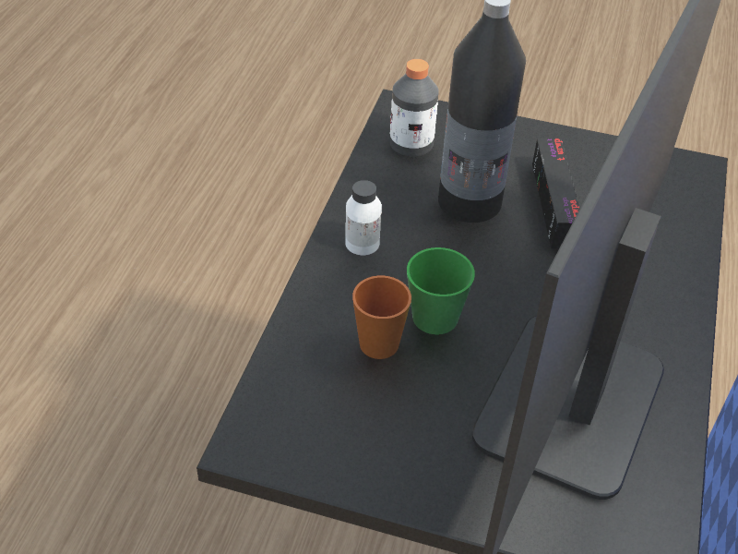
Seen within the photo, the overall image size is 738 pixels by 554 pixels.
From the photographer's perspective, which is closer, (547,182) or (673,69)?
(673,69)

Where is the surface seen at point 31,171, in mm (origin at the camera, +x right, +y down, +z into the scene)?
(-941, -295, 2798)

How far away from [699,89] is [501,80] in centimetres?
220.4

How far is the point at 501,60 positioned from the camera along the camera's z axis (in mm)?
1180

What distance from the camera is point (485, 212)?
4.410ft

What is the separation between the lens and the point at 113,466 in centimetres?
214.0

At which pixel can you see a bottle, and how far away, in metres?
[363, 219], 1.258 metres

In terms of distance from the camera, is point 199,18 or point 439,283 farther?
point 199,18

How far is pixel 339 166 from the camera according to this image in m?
2.85

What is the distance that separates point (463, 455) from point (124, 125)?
7.006 ft

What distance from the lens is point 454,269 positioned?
3.968ft

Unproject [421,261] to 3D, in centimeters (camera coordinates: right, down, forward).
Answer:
(6.2, -1.8, 120.2)

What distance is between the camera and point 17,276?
99.11 inches

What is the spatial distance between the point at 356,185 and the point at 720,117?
7.067 feet

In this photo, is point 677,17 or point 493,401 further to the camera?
point 677,17

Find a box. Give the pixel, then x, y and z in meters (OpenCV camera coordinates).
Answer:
(554, 189), at (0.247, -0.116, 1.333)

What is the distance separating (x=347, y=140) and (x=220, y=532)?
130.4 cm

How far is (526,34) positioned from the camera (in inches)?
132.32

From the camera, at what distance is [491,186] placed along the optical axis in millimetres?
1311
